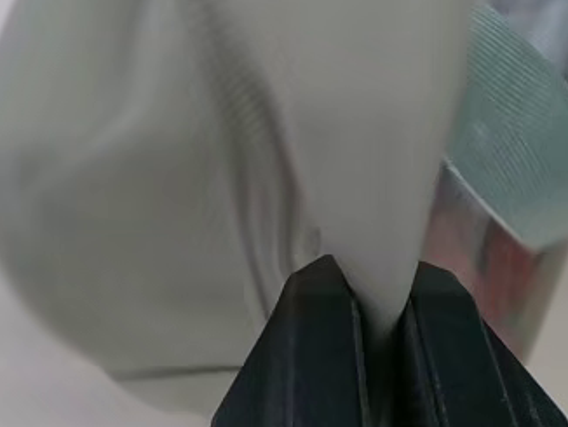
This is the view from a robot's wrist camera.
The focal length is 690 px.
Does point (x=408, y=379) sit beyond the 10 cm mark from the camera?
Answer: Nope.
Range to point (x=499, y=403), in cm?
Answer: 6.5 cm.
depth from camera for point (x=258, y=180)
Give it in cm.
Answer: 10.3 cm.
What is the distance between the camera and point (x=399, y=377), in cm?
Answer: 7.4 cm.
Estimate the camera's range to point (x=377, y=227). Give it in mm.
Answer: 76 mm.
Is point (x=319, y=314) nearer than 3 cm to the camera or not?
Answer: Nope.
